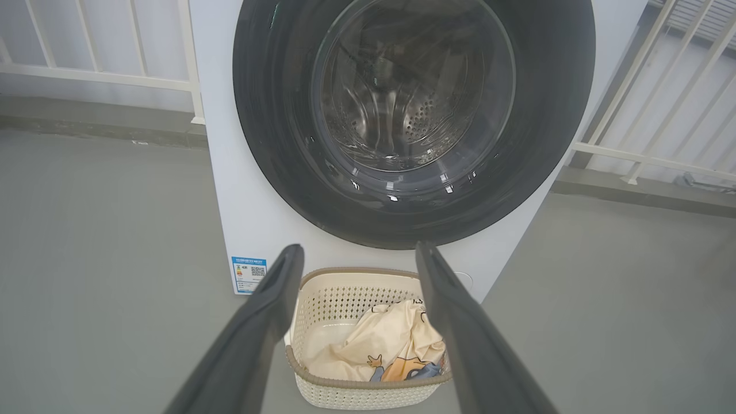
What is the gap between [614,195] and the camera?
1.330 meters

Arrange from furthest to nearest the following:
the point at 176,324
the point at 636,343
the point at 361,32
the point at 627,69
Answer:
the point at 627,69 > the point at 636,343 > the point at 176,324 > the point at 361,32

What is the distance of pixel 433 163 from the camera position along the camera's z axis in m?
0.493

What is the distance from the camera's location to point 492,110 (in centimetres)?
42.1

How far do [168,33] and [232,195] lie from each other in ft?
2.820

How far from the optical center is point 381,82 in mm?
428

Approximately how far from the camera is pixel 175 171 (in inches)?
39.52

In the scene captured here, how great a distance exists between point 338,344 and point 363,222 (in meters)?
0.262

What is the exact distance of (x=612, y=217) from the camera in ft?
3.912

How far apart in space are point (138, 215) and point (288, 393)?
2.164 feet

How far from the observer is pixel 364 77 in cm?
42.2

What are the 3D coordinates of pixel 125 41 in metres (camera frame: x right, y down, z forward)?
(-0.829, -0.550, 0.932)

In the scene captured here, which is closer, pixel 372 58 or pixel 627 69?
pixel 372 58

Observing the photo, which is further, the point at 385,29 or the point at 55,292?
the point at 55,292

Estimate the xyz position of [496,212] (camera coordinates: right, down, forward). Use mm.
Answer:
(212, 19, 466)

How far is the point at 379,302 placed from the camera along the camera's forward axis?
594 millimetres

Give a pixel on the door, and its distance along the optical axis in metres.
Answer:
(270, 115), 0.366 metres

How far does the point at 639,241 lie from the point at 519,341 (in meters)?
0.854
